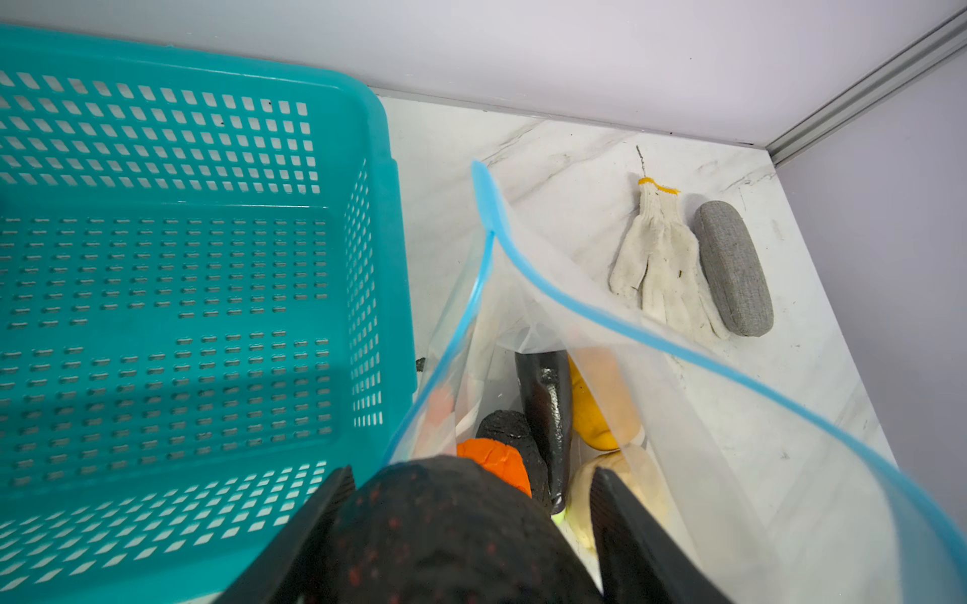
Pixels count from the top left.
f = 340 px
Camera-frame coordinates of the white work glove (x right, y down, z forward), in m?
0.210, -0.038, 0.388
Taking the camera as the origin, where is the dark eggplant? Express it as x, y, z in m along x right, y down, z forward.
0.056, 0.080, 0.264
